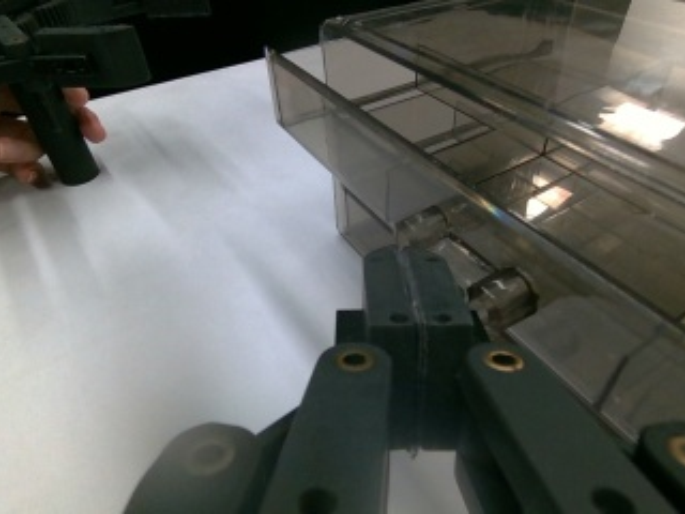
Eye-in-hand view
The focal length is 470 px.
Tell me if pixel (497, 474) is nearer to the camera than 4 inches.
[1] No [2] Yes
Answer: [2]
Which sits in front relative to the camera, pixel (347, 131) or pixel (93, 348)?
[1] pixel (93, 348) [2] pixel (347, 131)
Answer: [2]
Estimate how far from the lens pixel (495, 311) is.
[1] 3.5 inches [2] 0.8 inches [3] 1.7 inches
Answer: [1]
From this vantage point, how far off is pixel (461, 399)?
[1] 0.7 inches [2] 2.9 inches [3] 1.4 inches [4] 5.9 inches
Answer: [2]
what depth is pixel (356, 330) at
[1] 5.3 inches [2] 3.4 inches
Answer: [2]
